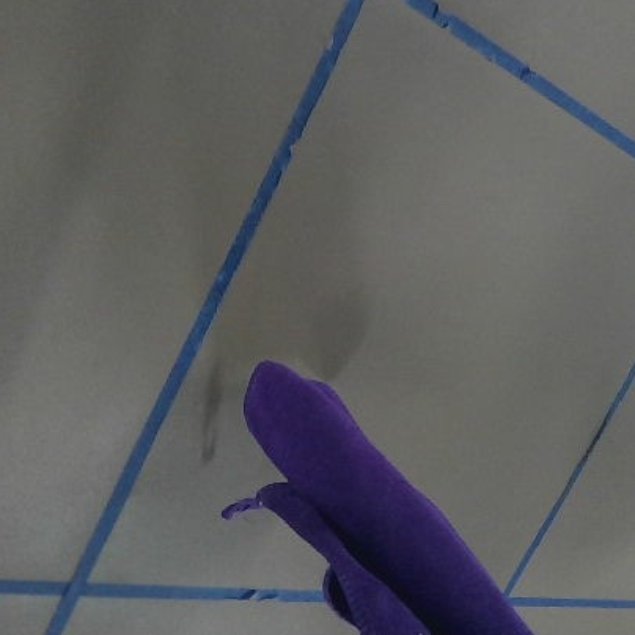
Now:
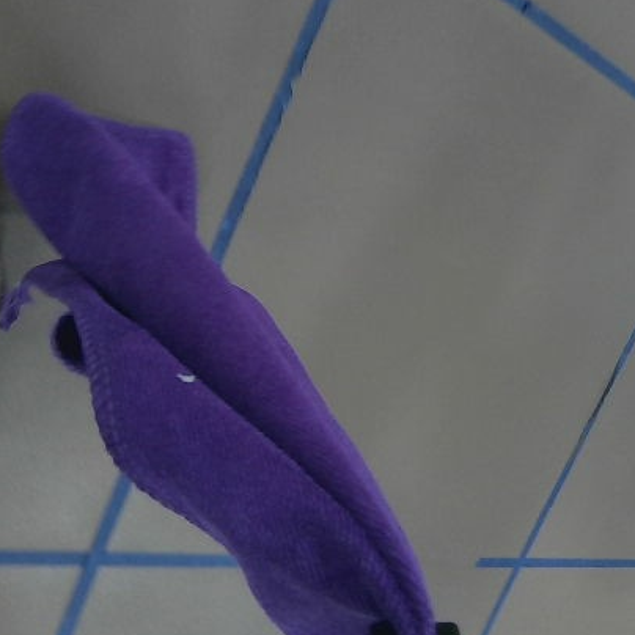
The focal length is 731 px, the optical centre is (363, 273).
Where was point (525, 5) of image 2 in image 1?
[524, 71]
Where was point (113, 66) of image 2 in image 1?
[119, 134]
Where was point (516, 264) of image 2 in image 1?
[508, 316]
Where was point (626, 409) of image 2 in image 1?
[616, 454]
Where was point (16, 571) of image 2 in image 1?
[10, 602]
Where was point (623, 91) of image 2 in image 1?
[619, 152]
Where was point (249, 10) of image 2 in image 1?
[251, 80]
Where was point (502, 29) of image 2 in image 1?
[499, 94]
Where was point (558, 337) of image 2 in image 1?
[549, 385]
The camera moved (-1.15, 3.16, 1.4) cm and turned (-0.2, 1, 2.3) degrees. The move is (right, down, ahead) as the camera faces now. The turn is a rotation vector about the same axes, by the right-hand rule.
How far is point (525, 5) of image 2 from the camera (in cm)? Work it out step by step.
In image 1: (524, 71)
Lens distortion: small
Without the rotation = (524, 71) rotated by (0.2, -1, -2.3) degrees = (503, 63)
Shift in y = 63 - 5 = 58 px
Pixels from centre = 63 - 273 = -210 px
Depth = (focal length * move down - pixels from centre * move ahead) / shift = (731 * 3.16 - (-210) * 1.4) / 58 = (2309.96 - (-294)) / 58 = 2603.96 / 58 = 44.9 cm
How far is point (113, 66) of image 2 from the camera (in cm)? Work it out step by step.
In image 1: (119, 134)
Lens distortion: small
Without the rotation = (119, 134) rotated by (0.2, -1, -2.3) degrees = (99, 141)
Shift in y = 141 - 66 = 75 px
Pixels from centre = 141 - 273 = -132 px
Depth = (focal length * move down - pixels from centre * move ahead) / shift = (731 * 3.16 - (-132) * 1.4) / 75 = (2309.96 - (-184.8)) / 75 = 2494.76 / 75 = 33.3 cm
